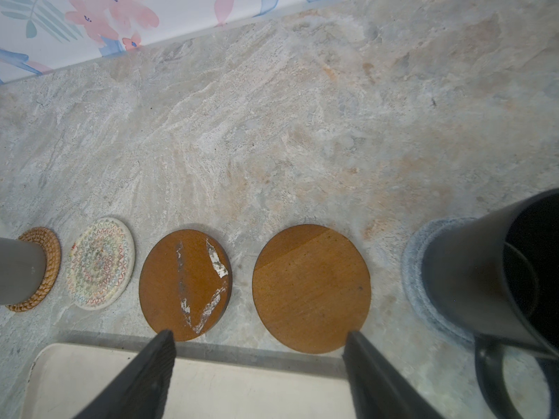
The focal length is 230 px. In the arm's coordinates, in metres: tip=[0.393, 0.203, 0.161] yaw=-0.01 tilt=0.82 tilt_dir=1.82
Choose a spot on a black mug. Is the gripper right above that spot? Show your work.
Black mug: pixel (527, 274)
Where the gripper would land: (295, 314)
Error right in the image ≈ 0.180 m
Error up in the image ≈ 0.029 m
Image right, in the arm's axes = (cos(yaw), sin(yaw)) = (cos(-0.01), sin(-0.01)) = (1.000, -0.010)
Image up, in the arm's axes = (-sin(yaw), cos(yaw)) = (0.010, 1.000)
Move = error right × image right + error up × image up = 0.180 × (1.000, -0.010) + 0.029 × (0.010, 1.000) = (0.180, 0.027) m
New position = tip + move = (0.393, 0.203) + (0.180, 0.027) = (0.573, 0.230) m
Distance to move = √(0.180² + 0.027²) = 0.182 m
Lined up (within 0.02 m)? 0.182 ≥ 0.02, so no
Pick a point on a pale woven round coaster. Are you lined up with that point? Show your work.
Pale woven round coaster: pixel (101, 259)
Where the gripper would land: (295, 314)
Error right in the image ≈ -0.240 m
Error up in the image ≈ 0.058 m
Image right, in the arm's axes = (cos(yaw), sin(yaw)) = (cos(-0.01), sin(-0.01)) = (1.000, -0.010)
Image up, in the arm's axes = (-sin(yaw), cos(yaw)) = (0.010, 1.000)
Move = error right × image right + error up × image up = -0.240 × (1.000, -0.010) + 0.058 × (0.010, 1.000) = (-0.239, 0.060) m
New position = tip + move = (0.393, 0.203) + (-0.239, 0.060) = (0.154, 0.263) m
Distance to move = √((-0.239)² + 0.060²) = 0.246 m
Lined up (within 0.02 m)? 0.246 ≥ 0.02, so no
